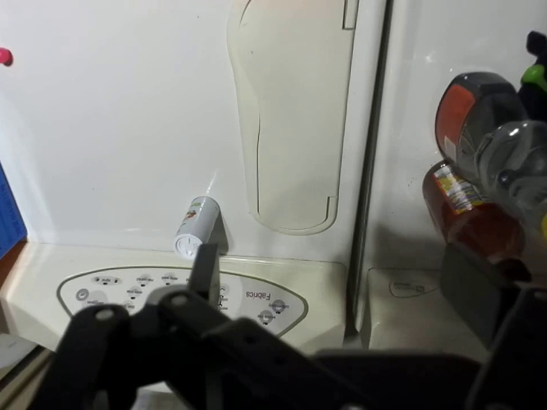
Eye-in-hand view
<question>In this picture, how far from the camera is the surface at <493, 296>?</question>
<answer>Roughly 130 mm.</answer>
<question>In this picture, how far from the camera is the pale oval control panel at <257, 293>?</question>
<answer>Roughly 572 mm.</answer>
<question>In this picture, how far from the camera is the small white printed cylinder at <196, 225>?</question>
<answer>Roughly 510 mm.</answer>
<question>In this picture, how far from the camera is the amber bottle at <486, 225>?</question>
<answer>Roughly 396 mm.</answer>
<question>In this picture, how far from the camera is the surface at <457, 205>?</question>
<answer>Roughly 430 mm.</answer>
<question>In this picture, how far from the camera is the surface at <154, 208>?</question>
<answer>Roughly 588 mm.</answer>
